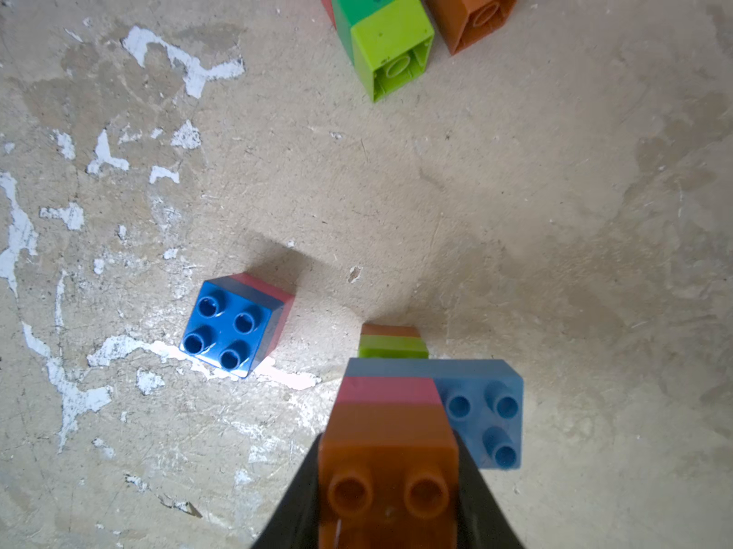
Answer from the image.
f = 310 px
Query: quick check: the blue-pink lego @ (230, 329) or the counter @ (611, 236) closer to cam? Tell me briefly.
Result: Should be the blue-pink lego.
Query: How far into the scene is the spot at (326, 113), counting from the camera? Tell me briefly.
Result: 165 mm, roughly.
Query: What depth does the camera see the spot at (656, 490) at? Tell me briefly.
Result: 179 mm or so.
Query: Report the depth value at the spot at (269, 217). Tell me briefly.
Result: 171 mm, roughly.
